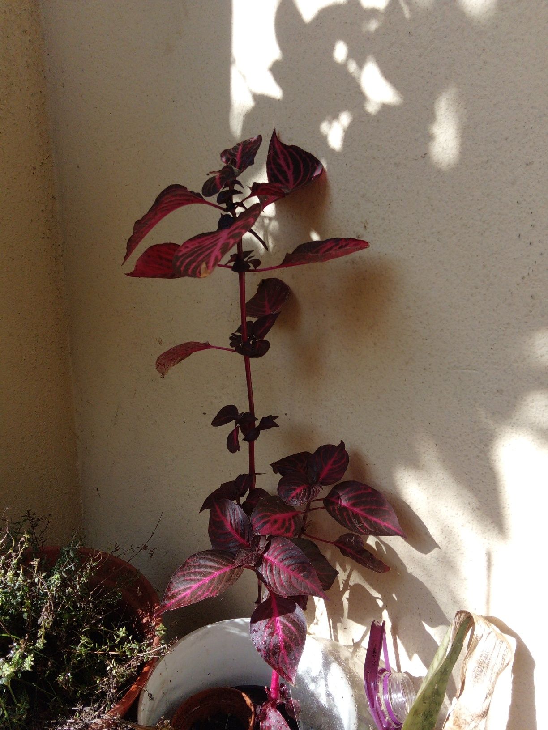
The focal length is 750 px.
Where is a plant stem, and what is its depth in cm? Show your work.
Location: (246, 358)
Edges: (240, 242), (253, 487)
Span in pixels = √((253 − 240)² + (487 − 242)²) = 245 px
Physical span ≈ 27.3 cm
Distance from the camera = focal length × physical span / span in pixels = 750 × 27.3 / 245 = 83.6 cm
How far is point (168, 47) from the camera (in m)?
0.956
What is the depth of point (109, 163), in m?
1.080
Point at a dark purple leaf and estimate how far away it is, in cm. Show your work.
Location: (161, 211)
Edges: (123, 257), (190, 190)
Span in pixels = √((190 − 123)² + (257 − 190)²) = 95 px
Physical span ≈ 9.5 cm
Distance from the camera = focal length × physical span / span in pixels = 750 × 9.5 / 95 = 75.0 cm
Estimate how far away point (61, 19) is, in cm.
107.6
